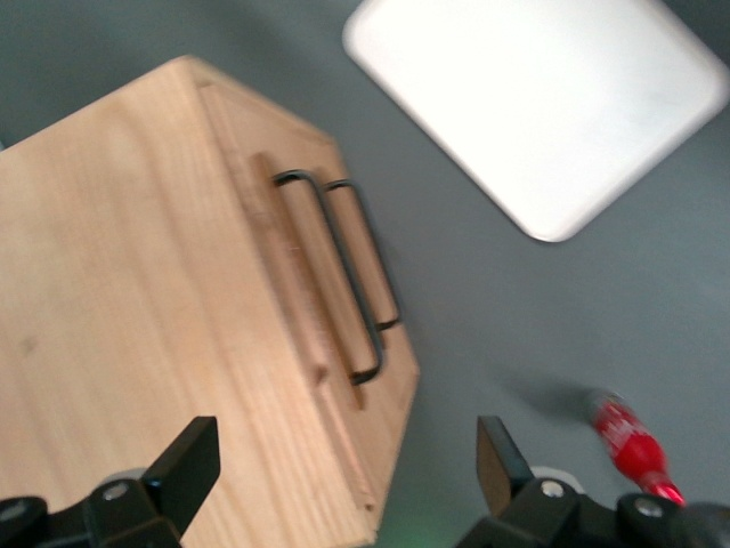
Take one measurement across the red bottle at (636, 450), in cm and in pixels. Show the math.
True size ≈ 5.3 cm
Opposite edges: (616, 467), (653, 437)
Size in the image = sqrt((653 - 616)^2 + (467 - 437)^2) = 48 px
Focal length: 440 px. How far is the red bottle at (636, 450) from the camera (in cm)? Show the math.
Depth = focal length * true size / size in the image = 440 * 5.3 / 48 = 48.6 cm
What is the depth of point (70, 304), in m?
0.316
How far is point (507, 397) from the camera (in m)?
0.596
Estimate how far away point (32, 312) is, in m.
0.325
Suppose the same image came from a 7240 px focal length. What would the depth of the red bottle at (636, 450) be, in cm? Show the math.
Depth = focal length * true size / size in the image = 7240 * 5.3 / 48 = 799.4 cm
